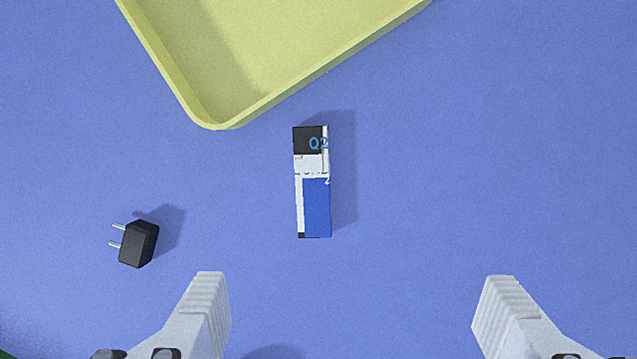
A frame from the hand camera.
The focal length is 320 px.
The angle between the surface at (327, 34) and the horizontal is 0°.
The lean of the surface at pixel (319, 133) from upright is 90°.
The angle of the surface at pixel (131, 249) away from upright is 90°.
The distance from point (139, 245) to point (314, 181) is 16.6 centimetres.
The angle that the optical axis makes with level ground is 79°.
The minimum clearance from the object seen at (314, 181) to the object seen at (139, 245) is 13.2 centimetres.
